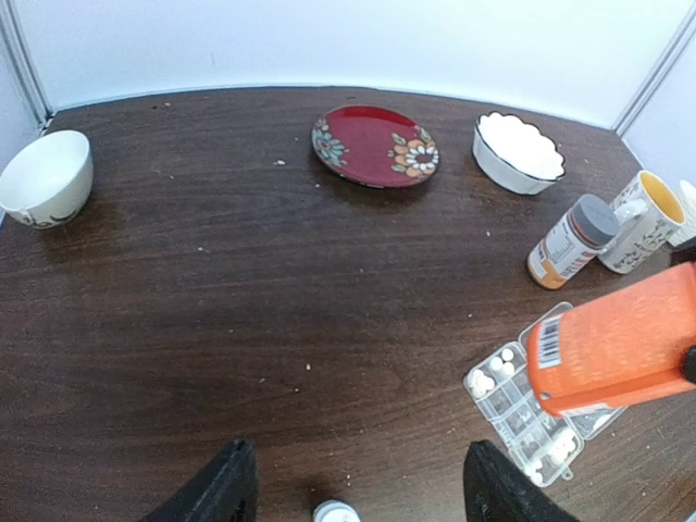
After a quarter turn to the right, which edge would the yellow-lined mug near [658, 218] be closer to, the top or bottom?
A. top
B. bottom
B
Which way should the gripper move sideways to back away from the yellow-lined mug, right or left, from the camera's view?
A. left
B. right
A
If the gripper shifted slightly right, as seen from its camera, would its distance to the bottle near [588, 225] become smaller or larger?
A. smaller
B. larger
A
